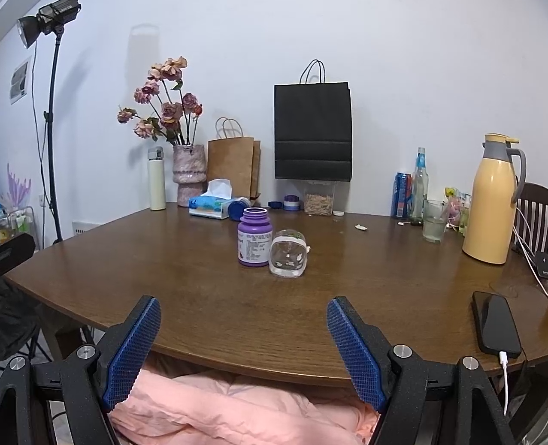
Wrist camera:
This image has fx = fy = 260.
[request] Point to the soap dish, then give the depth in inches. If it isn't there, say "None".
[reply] None
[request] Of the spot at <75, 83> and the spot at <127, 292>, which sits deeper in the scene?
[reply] the spot at <75, 83>
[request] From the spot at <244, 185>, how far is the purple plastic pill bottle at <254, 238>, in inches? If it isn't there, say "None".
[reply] 19.3 inches
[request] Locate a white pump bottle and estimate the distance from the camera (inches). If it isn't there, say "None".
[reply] None
